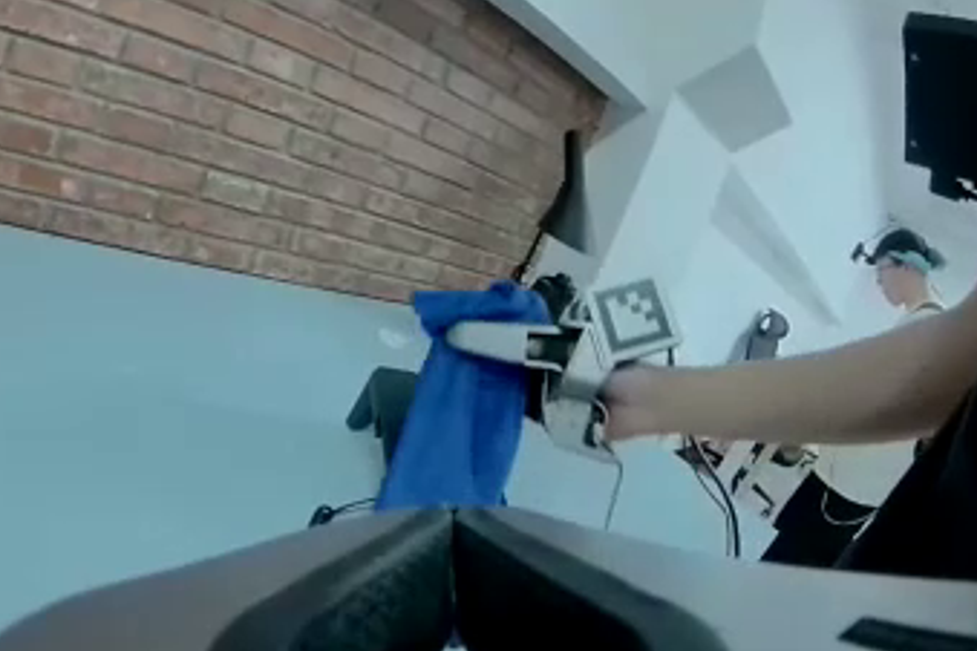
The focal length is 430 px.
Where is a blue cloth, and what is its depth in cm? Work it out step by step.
Position in the image: (456, 447)
Endpoints: (417, 390), (522, 409)
Size in the image = sqrt((522 - 417)**2 + (409 - 390)**2) = 107 px
Actual size ~ 9.3 cm
Depth = focal length * actual size / size in the image = 430 * 9.3 / 107 = 37.4 cm
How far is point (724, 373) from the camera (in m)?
0.354
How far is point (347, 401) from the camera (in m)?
0.531
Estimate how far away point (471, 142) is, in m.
0.935
